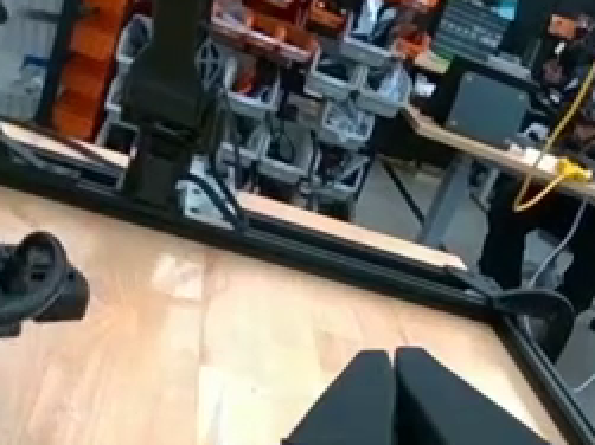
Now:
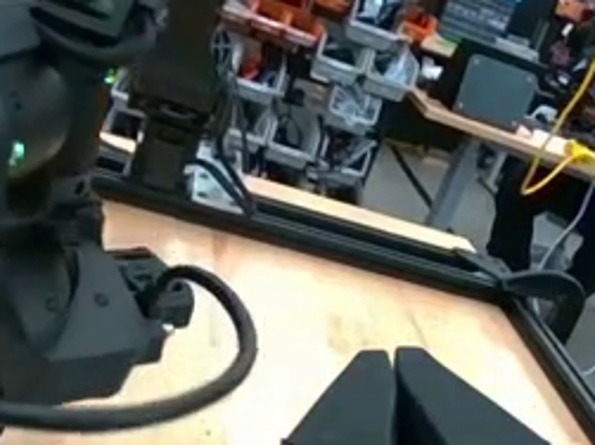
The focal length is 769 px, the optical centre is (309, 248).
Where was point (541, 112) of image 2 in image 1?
[533, 130]
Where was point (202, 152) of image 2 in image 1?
[195, 168]
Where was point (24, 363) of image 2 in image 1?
moved
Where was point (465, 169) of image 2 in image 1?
[458, 186]
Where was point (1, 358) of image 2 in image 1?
moved
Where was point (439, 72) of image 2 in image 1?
[432, 89]
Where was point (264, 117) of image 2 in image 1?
[257, 132]
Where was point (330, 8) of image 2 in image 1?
[324, 24]
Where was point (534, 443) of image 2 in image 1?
on the gripper
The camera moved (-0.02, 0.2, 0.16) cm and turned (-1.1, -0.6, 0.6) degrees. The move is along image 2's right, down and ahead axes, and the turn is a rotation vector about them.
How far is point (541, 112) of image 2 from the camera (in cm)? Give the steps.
In image 1: (533, 130)
Lens distortion: small
Without the rotation = (533, 130) rotated by (1.1, 0.6, -0.6) degrees = (541, 112)
Disparity in x = 541 - 541 = 0 px, too small to triangulate
Depth by eye ≈ 250.7 cm
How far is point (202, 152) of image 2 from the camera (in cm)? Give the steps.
In image 1: (195, 168)
Lens distortion: small
Without the rotation = (195, 168) rotated by (1.1, 0.6, -0.6) degrees = (202, 154)
Disparity in y = 154 - 152 = 2 px, too small to triangulate
Depth by eye ≈ 72.5 cm
